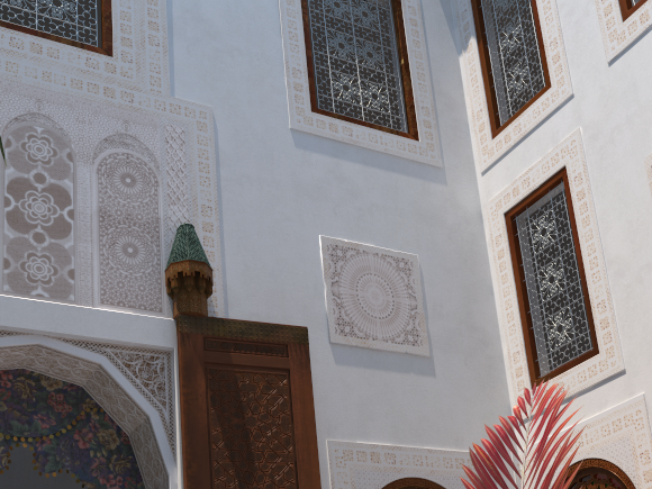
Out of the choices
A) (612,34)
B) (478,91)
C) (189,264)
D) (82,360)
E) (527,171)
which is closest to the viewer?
(82,360)

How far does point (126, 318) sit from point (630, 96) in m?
2.42

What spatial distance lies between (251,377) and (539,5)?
2.52 meters

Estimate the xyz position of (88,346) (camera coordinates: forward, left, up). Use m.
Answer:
(3.91, 0.94, -0.40)

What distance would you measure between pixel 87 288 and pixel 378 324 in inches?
54.2

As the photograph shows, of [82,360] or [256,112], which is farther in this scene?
[256,112]

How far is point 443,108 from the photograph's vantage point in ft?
18.4

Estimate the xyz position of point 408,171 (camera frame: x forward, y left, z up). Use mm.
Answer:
(5240, -427, 364)

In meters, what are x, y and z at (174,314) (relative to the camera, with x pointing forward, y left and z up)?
(4.12, 0.63, -0.29)

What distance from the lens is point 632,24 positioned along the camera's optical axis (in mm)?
4634

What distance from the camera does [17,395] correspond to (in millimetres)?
3947

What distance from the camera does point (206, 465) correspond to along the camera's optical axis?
380 centimetres

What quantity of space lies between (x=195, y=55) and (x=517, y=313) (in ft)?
6.46

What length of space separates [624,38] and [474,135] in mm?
1094

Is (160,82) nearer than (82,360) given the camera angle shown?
No

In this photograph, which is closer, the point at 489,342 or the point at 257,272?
the point at 257,272

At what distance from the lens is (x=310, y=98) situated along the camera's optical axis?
16.8 ft

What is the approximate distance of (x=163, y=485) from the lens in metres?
3.84

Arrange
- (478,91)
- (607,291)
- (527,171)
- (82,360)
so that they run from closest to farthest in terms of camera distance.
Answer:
(82,360) < (607,291) < (527,171) < (478,91)

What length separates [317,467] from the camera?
3.99 meters

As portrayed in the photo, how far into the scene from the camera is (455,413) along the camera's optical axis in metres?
4.65

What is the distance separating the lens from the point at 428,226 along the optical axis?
5.13 metres

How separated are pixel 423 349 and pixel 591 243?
0.92m
